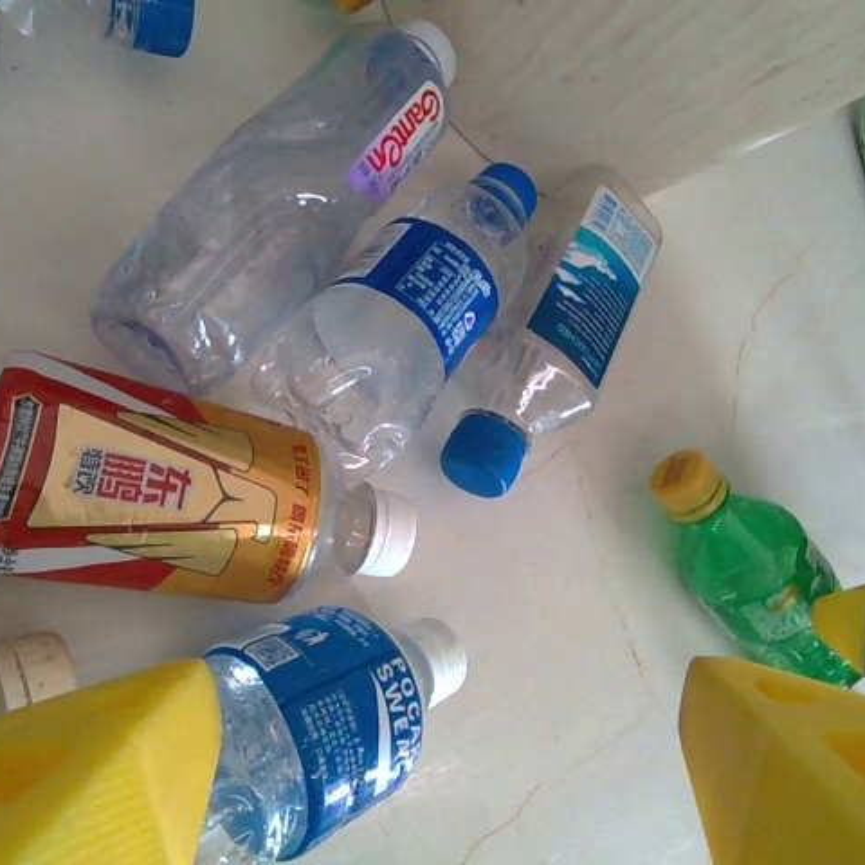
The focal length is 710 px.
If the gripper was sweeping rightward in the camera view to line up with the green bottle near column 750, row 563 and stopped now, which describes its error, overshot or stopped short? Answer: stopped short
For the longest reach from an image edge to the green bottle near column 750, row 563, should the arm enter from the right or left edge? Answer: left
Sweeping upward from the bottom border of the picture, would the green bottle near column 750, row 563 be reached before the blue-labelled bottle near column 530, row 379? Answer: yes
